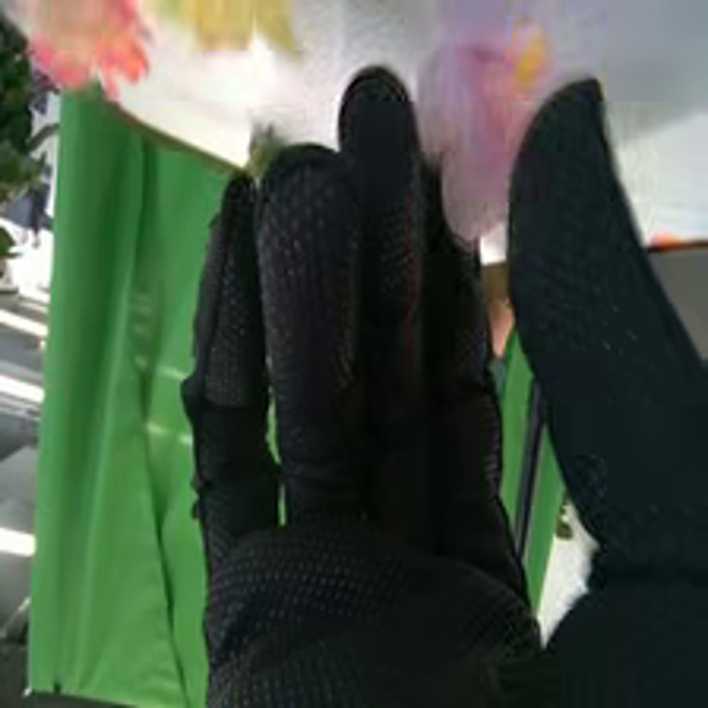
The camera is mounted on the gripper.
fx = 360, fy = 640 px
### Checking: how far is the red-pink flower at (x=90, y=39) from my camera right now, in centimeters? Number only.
14.4

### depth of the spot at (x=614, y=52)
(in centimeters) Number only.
8.3

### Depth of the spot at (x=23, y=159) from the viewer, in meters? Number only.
2.080

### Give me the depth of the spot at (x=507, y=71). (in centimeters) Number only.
8.9

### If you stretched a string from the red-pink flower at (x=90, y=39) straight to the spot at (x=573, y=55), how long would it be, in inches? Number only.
6.9

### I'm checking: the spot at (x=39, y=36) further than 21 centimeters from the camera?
no

